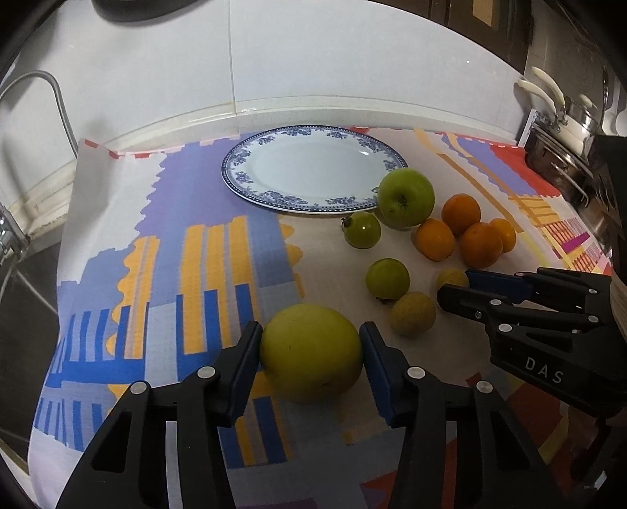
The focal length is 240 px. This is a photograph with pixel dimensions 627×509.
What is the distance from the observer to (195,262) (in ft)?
0.574

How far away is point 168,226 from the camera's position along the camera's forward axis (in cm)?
20.1

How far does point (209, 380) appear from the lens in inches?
2.77

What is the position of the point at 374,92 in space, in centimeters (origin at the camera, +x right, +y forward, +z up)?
(10.9, 31.9, 29.3)

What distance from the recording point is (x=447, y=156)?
33.4 centimetres

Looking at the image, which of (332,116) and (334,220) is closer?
(334,220)

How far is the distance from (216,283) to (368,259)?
115 millimetres

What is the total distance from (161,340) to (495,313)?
0.198m

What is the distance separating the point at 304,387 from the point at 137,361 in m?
0.117

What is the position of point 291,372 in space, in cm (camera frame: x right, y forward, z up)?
(-0.8, 9.2, -4.4)

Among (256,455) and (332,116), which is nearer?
(256,455)

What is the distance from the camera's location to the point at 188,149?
0.963ft

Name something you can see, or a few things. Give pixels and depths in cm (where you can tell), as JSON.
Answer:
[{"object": "blue-rimmed white plate", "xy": [314, 135], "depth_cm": 31.8}, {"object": "patterned cloth", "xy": [204, 243], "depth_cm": 18.8}, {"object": "steel pots", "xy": [564, 129]}, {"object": "big round yellow-green fruit", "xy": [310, 352], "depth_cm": 9.3}]

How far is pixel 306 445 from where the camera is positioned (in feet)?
0.333

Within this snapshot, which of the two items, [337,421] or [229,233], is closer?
[337,421]

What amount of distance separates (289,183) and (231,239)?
3.60 inches

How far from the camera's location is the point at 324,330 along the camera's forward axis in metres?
0.099

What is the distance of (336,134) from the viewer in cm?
31.9
